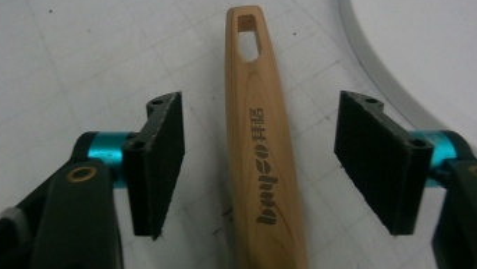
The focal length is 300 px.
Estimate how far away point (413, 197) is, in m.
0.070
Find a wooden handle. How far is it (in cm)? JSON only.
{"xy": [257, 138], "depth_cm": 10.5}
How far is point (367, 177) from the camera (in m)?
0.083
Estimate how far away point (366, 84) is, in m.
0.139
